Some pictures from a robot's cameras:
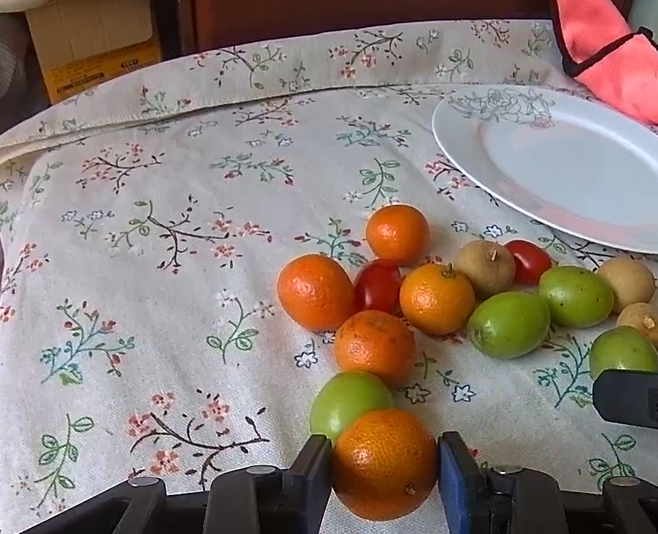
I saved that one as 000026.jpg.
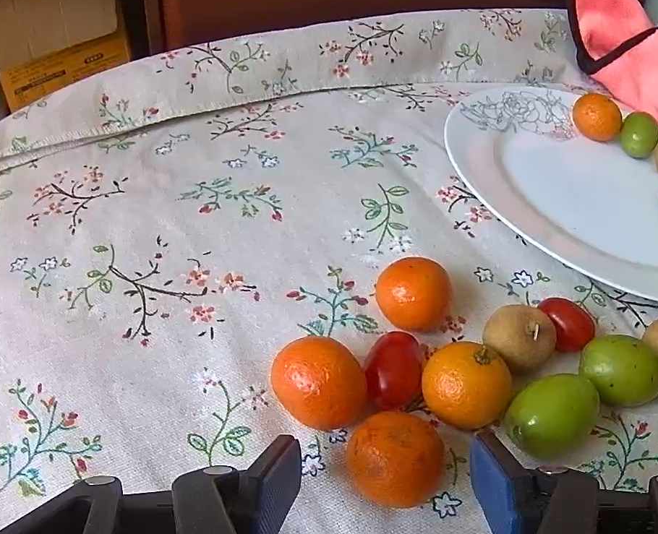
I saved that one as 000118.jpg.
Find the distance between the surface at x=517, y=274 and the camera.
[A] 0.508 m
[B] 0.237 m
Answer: B
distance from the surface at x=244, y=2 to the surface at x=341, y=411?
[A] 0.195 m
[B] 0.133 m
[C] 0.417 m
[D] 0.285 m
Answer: D
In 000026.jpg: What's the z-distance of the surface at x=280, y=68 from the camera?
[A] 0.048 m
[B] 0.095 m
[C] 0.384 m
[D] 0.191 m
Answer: C
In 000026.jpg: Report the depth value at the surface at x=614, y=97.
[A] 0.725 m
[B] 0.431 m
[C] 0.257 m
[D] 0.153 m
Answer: B
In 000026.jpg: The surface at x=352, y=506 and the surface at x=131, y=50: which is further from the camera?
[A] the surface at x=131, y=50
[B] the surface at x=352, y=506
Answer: A
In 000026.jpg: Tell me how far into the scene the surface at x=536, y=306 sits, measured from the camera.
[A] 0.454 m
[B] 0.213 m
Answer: B
